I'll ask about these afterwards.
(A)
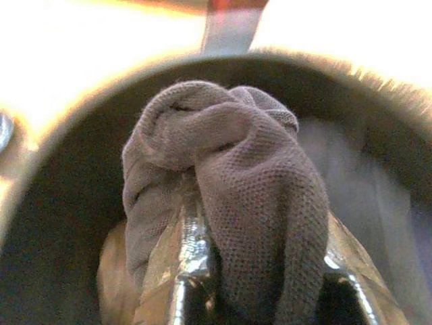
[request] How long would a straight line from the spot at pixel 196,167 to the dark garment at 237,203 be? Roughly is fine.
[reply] 0.02 m
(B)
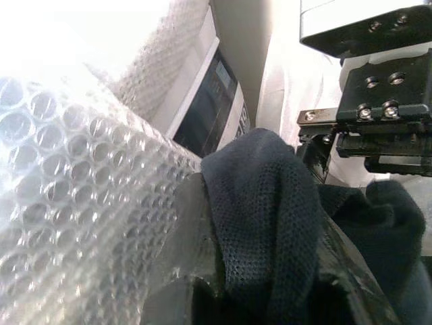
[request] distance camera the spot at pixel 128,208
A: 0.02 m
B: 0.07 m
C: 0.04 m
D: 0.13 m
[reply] D
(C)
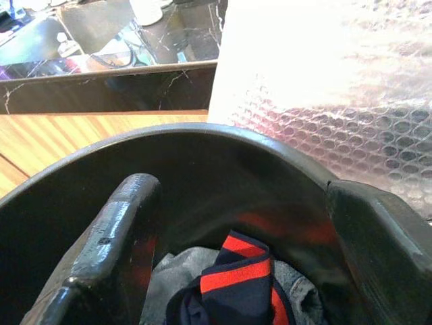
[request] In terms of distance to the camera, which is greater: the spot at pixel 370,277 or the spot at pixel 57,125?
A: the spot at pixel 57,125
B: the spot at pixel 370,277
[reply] A
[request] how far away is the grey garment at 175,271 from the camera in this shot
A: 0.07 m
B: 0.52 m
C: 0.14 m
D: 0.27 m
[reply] D
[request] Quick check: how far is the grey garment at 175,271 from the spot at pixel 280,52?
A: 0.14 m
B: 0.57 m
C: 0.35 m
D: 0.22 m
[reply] D
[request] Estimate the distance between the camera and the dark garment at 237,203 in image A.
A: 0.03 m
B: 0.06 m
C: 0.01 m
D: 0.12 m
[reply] B
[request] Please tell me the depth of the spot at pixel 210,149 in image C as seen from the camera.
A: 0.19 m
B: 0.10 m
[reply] A
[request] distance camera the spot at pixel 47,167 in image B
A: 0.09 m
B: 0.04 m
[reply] A
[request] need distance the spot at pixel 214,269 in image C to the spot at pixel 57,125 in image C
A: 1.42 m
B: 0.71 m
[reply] B
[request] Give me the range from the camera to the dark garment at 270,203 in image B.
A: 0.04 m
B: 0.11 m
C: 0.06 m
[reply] C
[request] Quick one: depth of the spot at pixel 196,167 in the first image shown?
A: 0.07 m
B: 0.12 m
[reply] A
